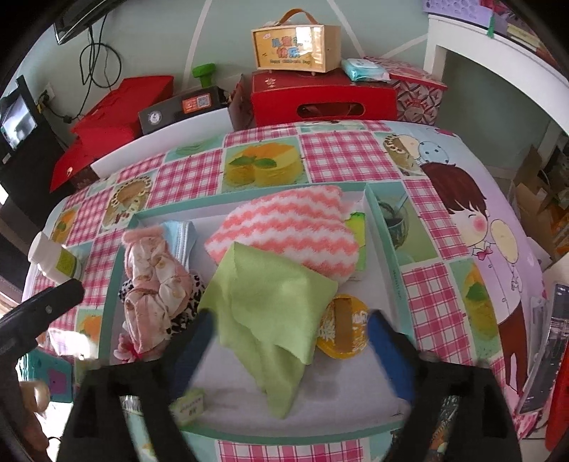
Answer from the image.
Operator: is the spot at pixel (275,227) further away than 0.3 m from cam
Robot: no
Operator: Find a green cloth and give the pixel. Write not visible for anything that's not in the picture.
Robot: (270,302)
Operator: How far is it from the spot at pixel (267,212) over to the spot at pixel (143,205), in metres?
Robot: 0.239 m
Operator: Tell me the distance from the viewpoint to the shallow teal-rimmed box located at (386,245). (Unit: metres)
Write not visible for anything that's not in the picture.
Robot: 0.181 m
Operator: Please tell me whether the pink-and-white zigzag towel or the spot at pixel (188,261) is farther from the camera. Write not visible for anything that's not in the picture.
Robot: the spot at pixel (188,261)
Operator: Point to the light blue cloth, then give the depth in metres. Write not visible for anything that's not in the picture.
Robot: (183,236), 0.207 m
